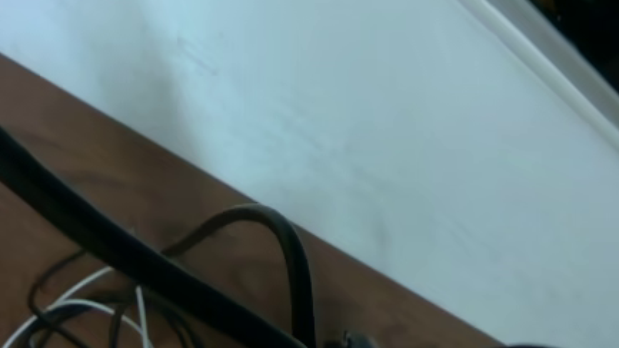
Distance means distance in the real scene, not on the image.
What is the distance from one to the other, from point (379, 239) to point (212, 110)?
0.282 meters

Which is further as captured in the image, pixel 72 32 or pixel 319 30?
pixel 72 32

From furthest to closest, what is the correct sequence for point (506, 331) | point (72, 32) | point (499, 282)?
point (506, 331) > point (499, 282) > point (72, 32)

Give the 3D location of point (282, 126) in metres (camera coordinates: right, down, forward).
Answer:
(-0.030, -0.051, 0.514)

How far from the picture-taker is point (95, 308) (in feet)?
1.430

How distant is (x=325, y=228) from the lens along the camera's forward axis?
633 millimetres

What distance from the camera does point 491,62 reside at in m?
0.419

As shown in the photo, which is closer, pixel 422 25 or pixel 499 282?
pixel 422 25

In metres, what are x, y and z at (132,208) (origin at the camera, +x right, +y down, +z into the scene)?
(-0.194, 0.038, 0.509)

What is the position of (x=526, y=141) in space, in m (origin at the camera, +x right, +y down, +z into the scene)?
(0.223, -0.034, 0.473)

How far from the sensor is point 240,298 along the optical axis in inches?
20.97

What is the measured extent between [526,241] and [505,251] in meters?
0.033

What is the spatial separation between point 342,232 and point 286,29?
30.2cm

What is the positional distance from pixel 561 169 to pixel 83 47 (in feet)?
1.691

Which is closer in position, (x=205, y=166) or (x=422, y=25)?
(x=422, y=25)

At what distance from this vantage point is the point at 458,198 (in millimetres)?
548

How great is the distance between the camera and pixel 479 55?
416mm

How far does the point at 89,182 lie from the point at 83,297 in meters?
0.124

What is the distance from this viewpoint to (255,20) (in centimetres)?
42.9

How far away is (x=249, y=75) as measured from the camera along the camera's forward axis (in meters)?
0.472

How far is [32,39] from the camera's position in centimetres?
48.6

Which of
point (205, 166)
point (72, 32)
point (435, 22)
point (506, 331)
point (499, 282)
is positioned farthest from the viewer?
point (506, 331)

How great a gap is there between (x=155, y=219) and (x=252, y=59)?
0.208m
